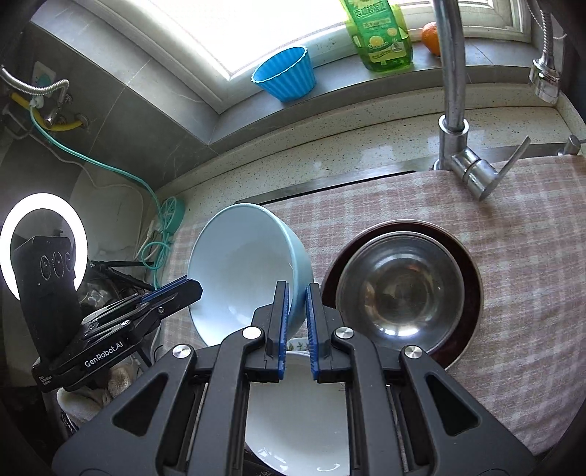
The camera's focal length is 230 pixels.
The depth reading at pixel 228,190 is four hundred ninety-six millimetres.
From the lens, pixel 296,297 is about one hundred sixteen millimetres away.
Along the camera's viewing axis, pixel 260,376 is sixty-four millimetres out.
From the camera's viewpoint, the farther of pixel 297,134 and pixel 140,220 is pixel 140,220.
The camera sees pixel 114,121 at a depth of three hundred forty-two millimetres.
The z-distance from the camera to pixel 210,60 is three hundred sixty millimetres.
